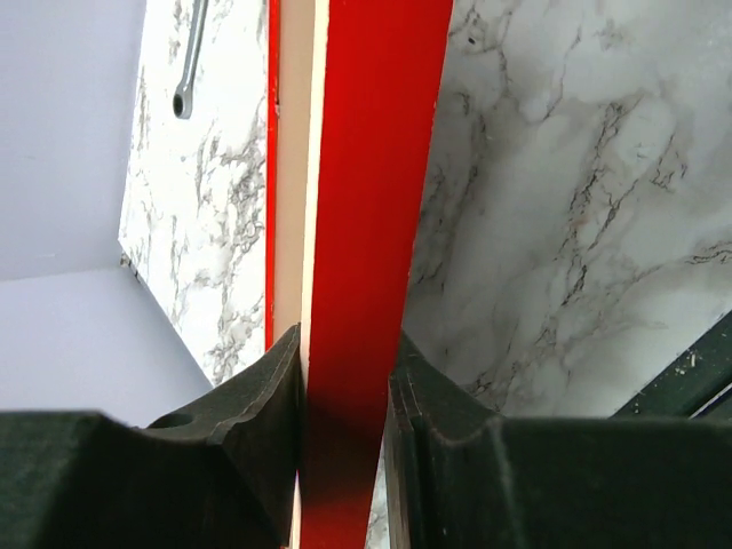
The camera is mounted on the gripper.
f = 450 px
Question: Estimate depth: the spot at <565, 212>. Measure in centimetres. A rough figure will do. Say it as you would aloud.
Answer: twenty-eight centimetres

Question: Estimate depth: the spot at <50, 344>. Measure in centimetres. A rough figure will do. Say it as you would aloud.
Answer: sixty-six centimetres

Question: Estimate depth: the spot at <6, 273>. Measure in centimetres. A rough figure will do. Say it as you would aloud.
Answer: seventy-one centimetres

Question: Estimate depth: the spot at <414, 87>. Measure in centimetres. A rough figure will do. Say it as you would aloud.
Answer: eight centimetres

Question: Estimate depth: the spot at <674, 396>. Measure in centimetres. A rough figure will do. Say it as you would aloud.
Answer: twenty-six centimetres

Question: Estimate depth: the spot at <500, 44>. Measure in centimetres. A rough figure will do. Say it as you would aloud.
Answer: twenty-nine centimetres

